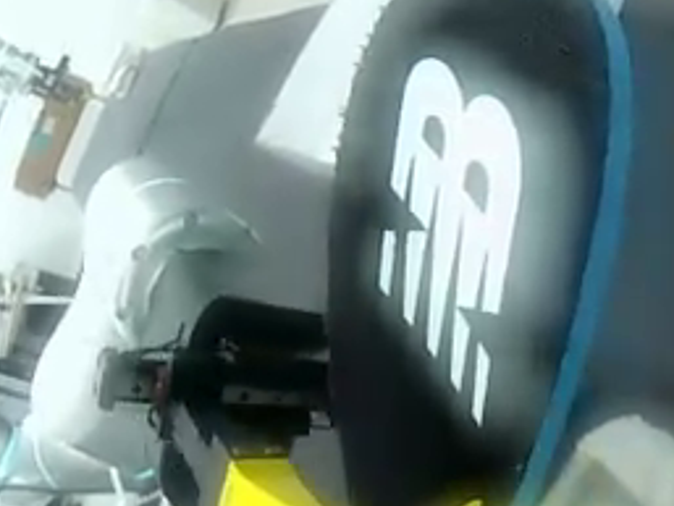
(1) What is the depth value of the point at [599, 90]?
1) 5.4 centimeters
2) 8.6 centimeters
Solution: 2
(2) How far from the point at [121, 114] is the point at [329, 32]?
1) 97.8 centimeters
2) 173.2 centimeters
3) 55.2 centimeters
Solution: 2
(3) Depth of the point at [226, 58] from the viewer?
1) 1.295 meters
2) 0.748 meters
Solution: 1
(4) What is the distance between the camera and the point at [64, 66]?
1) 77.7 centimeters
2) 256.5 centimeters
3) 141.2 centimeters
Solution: 3
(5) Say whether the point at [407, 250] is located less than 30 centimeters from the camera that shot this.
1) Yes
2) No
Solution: 1
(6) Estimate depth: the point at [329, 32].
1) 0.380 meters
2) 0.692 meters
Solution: 2
